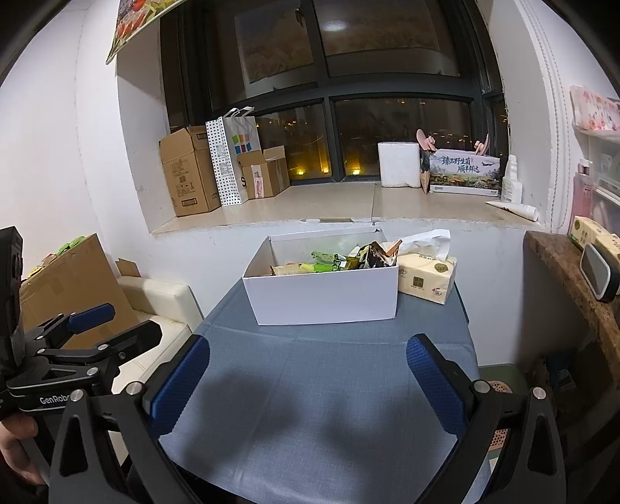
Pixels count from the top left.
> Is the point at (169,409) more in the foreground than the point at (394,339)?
Yes.
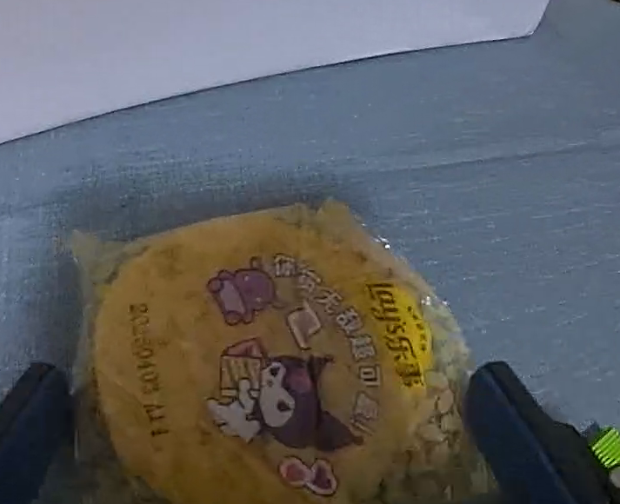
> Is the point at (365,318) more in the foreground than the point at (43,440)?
No.
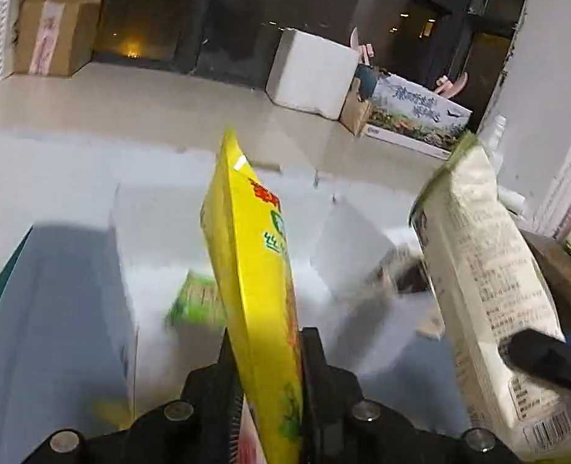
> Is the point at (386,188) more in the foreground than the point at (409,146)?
Yes.
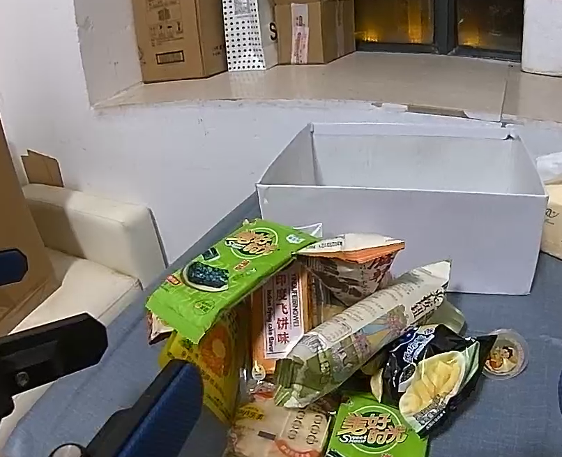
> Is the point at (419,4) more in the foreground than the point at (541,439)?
No.
